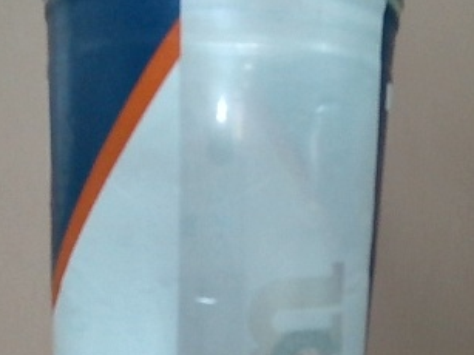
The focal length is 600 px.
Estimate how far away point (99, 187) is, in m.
0.099
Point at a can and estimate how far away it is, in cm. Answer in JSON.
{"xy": [221, 51], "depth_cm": 9.2}
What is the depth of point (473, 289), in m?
0.330
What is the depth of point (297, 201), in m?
0.098
